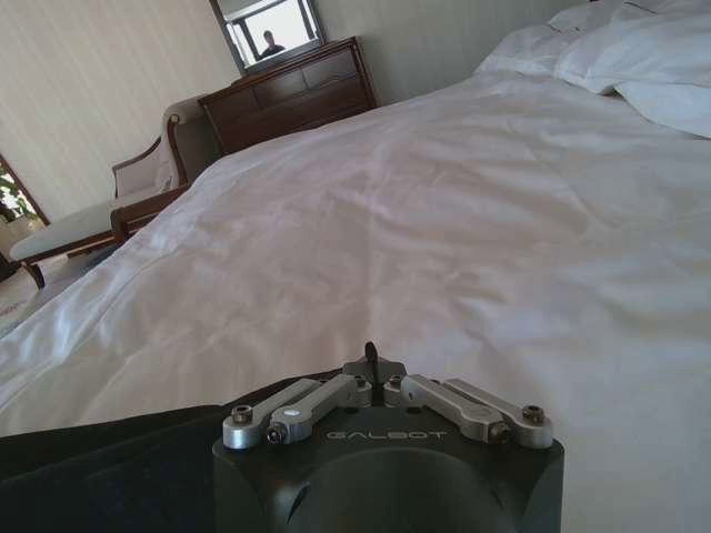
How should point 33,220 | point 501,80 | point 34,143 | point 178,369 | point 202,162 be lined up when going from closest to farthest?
point 178,369, point 501,80, point 202,162, point 34,143, point 33,220

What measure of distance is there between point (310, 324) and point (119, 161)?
157.00 inches

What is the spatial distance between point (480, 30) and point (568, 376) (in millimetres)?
3430

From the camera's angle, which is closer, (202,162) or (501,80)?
(501,80)

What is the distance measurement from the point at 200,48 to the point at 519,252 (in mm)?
3562

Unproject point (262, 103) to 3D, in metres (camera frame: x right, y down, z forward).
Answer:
(-0.603, -1.152, 2.991)

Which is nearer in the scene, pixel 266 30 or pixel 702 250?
pixel 702 250

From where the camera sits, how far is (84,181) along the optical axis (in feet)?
12.714

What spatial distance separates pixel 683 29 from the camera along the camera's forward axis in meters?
0.554

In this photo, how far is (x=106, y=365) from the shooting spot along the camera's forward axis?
50.3 centimetres

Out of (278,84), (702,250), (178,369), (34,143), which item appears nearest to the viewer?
(702,250)

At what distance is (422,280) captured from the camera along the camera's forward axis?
0.452 metres

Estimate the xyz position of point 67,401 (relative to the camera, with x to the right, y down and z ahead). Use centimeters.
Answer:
(-29.4, 13.6, 44.8)

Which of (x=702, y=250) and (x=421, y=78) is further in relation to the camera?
(x=421, y=78)

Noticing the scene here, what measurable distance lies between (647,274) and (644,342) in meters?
0.073

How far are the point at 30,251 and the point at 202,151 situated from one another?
1.625 m

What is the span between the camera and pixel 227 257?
26.70 inches

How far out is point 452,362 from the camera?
32.6 cm

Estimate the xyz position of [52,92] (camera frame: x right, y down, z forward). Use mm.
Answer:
(-2435, -1460, 3530)

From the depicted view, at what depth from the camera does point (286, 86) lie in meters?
2.928

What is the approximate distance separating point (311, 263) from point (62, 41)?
394.5 centimetres

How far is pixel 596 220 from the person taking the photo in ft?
1.425

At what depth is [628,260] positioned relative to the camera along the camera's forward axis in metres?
0.339
